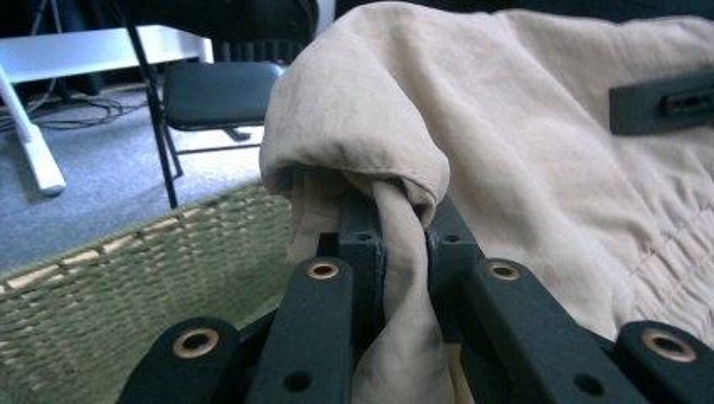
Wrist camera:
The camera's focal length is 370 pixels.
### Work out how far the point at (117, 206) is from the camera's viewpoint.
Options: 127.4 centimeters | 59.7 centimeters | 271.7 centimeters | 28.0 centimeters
127.4 centimeters

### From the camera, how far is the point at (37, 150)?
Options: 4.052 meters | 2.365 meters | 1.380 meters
1.380 meters

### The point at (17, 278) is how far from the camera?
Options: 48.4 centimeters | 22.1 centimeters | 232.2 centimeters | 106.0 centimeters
22.1 centimeters

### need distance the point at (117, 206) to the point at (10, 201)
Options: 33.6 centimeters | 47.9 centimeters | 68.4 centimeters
33.6 centimeters

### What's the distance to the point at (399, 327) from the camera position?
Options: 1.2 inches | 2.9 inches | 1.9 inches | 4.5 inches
2.9 inches

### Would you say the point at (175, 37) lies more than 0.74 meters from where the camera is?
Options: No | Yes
Yes

